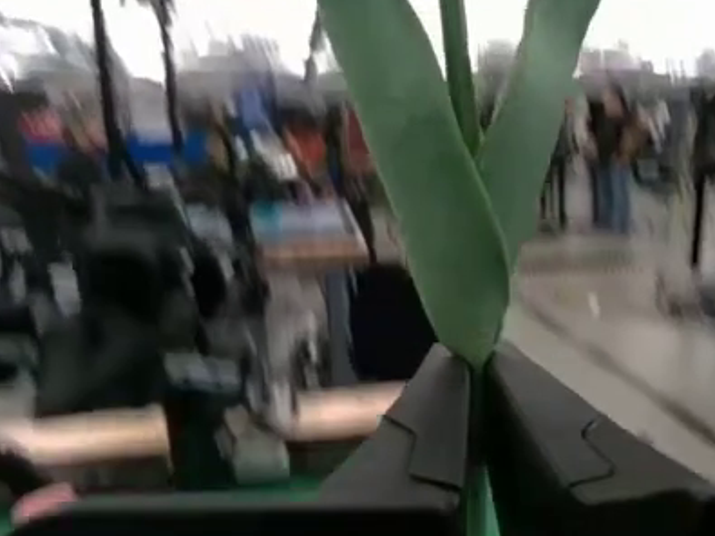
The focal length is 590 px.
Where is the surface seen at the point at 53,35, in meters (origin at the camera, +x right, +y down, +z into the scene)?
(-2.100, -1.616, 4.247)

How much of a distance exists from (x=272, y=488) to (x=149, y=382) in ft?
0.785

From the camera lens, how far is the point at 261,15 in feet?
13.034

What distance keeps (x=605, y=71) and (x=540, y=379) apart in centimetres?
535.2

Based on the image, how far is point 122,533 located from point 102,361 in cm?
37.1

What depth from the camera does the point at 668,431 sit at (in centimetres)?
251.9

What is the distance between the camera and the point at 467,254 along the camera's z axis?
3.72 inches

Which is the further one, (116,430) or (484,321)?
(116,430)

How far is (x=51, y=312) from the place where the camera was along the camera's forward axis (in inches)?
15.67

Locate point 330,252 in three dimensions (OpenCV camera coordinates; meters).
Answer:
(-0.090, -0.055, 2.108)

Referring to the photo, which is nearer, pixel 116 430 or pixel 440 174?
pixel 440 174

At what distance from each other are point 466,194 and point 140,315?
0.351m

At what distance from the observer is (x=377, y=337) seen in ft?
7.727

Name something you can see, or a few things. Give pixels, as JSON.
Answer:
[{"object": "stem", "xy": [453, 60]}]

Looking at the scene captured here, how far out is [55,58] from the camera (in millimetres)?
4285

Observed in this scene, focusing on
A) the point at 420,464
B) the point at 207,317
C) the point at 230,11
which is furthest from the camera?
the point at 230,11

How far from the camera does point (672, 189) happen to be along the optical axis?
472.4cm

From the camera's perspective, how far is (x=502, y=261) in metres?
0.094
